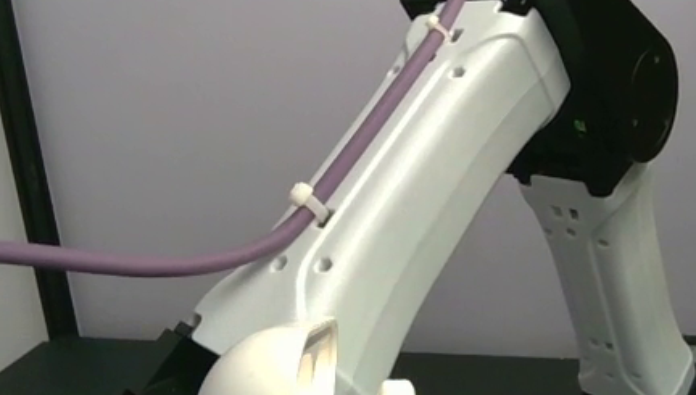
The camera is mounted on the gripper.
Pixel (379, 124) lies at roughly 267 mm from the camera.
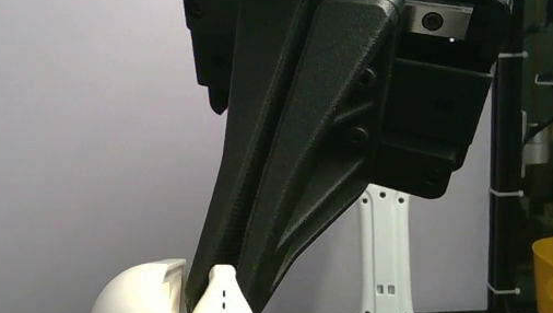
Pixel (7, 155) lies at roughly 741 mm from the camera.
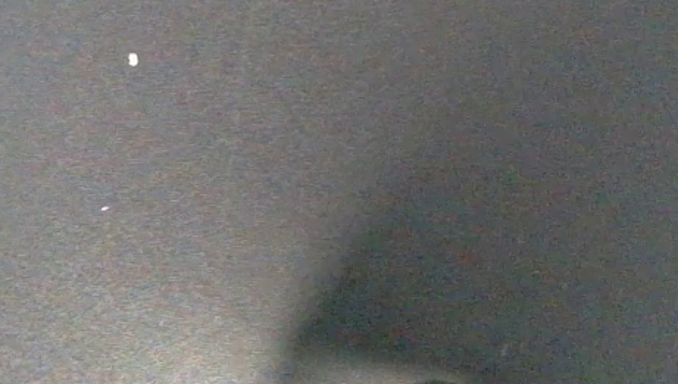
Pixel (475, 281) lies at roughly 121 mm from the camera.
